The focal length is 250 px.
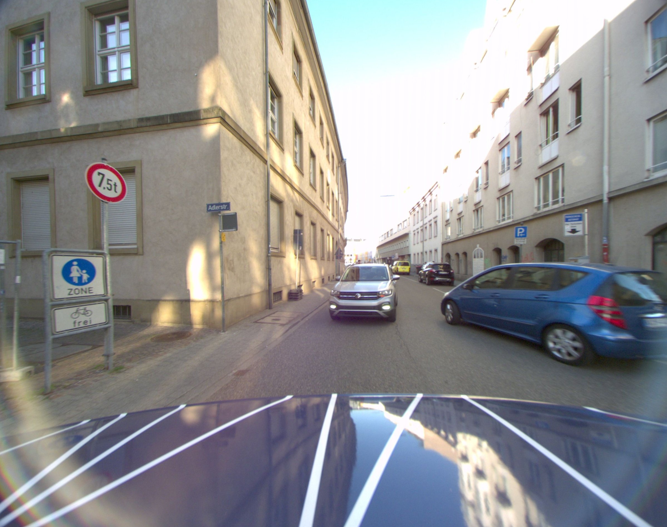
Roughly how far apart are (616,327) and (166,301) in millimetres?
8354

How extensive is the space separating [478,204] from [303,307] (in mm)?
14163

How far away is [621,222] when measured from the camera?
7.29 metres

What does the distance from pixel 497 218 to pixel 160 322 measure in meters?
16.4

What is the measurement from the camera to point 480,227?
1690cm

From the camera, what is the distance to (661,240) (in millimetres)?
6413

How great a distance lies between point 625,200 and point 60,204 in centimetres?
1555

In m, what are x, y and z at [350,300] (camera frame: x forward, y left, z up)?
(5.99, -0.40, -0.89)

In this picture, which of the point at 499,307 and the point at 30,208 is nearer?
the point at 499,307

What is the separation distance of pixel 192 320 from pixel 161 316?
902 millimetres

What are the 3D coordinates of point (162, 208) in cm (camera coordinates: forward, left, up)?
(625, 420, 136)

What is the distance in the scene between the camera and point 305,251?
13.3 meters

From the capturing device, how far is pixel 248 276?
731 cm

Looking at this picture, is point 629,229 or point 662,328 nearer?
point 662,328

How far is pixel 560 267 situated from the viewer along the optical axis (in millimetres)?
10155

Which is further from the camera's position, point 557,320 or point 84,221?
point 84,221

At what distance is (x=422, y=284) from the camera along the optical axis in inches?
796

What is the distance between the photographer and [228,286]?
6.25 m

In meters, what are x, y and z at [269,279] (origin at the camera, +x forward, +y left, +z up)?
(8.41, 2.14, -0.52)

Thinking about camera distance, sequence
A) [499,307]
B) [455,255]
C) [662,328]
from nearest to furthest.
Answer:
1. [662,328]
2. [499,307]
3. [455,255]

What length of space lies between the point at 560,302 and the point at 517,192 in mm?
10585

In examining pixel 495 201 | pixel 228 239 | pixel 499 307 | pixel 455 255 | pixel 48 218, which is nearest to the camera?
pixel 499 307

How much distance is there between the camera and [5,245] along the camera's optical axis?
7248mm
